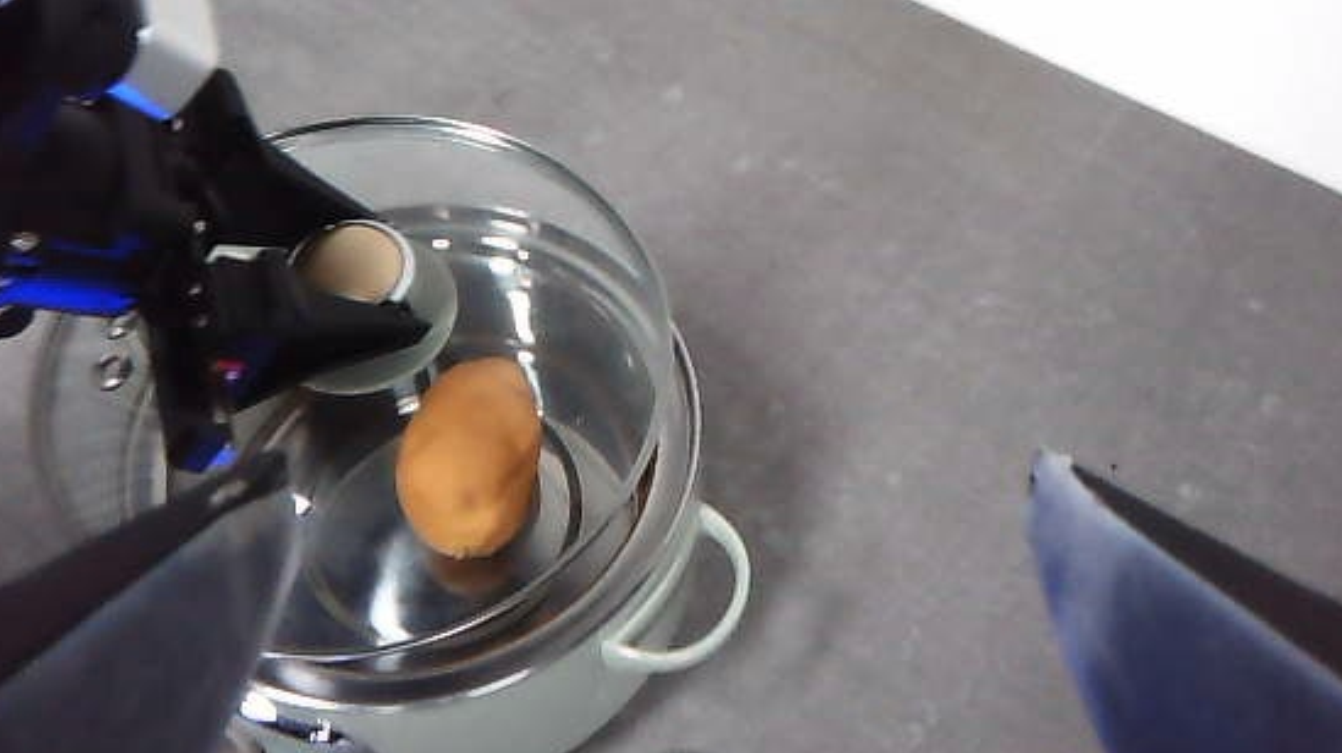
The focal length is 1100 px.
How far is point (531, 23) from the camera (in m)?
0.82
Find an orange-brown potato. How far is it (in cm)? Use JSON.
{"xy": [468, 458], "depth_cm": 48.3}
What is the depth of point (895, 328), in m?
0.66
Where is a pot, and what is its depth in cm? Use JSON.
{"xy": [597, 658], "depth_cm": 42.4}
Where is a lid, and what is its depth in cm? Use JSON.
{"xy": [553, 260], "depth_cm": 51.4}
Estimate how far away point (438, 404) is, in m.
0.50
